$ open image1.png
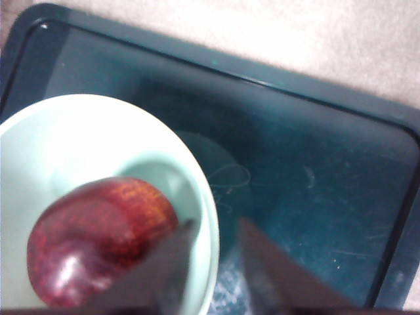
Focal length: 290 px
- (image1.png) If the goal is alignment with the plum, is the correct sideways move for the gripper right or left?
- Left.
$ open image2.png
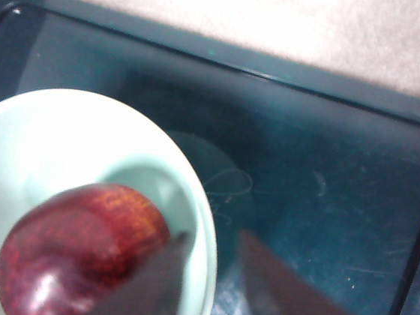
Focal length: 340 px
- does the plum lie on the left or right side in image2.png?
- Left.
